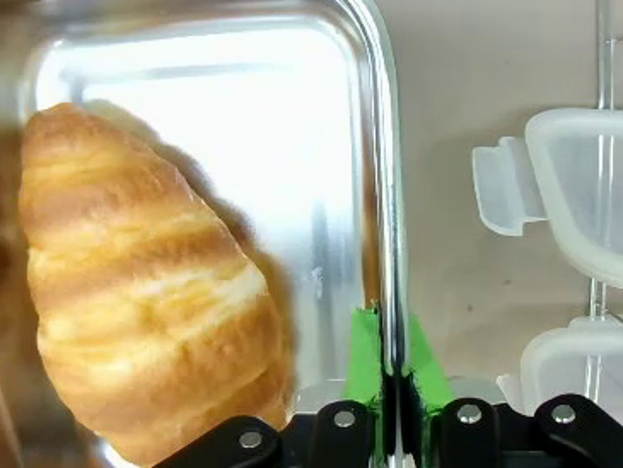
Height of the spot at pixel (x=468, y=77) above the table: 0.0 centimetres
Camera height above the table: 33.8 centimetres
